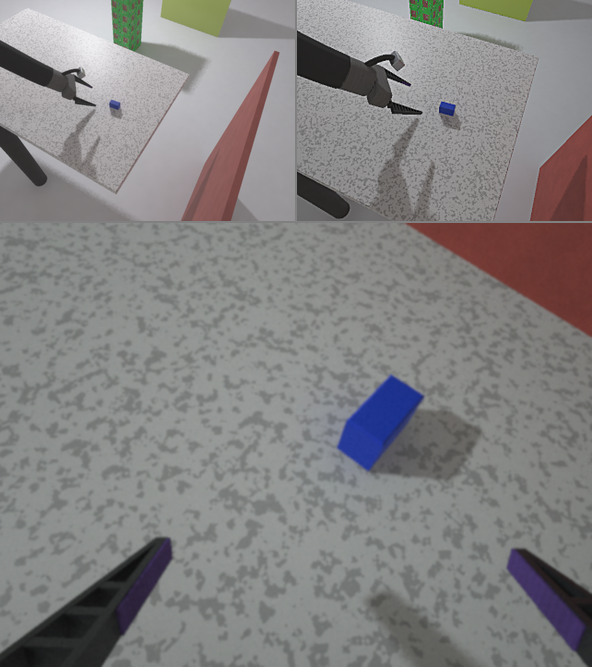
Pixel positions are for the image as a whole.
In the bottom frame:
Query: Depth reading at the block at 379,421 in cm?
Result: 17.2
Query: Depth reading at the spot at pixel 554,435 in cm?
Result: 21.4
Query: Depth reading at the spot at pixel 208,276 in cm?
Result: 26.6
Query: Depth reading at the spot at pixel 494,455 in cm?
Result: 20.3
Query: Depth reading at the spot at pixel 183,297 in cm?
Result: 25.2
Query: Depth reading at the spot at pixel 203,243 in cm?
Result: 28.7
